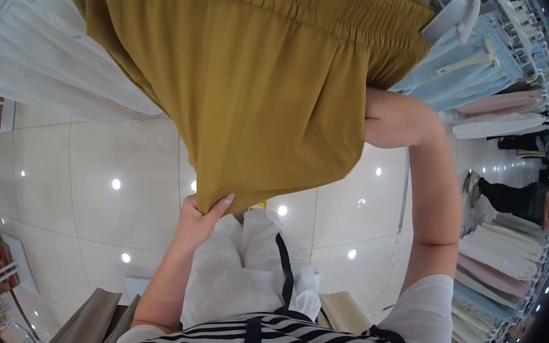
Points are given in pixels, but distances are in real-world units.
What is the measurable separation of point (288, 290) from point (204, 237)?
27.6 centimetres

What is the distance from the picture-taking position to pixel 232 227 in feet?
3.193

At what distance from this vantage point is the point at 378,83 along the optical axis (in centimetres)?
19.8

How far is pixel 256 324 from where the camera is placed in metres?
0.256

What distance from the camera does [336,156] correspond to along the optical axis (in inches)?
8.94

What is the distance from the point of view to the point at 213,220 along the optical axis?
1.026 feet

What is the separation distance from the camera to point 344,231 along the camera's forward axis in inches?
53.55

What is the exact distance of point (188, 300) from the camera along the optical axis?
450 mm

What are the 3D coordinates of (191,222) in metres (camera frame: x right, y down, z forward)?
(-0.120, 0.077, 0.303)

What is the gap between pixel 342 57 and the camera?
0.460ft

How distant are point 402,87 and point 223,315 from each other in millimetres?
678

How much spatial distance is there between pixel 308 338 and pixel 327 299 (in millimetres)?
813

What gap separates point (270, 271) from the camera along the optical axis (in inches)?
20.78

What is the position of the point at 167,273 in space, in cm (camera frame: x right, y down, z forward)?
(-16.3, 16.9, 29.7)

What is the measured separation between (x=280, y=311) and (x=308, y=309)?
91 millimetres

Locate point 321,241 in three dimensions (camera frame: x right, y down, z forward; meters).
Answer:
(0.311, 0.445, 1.354)
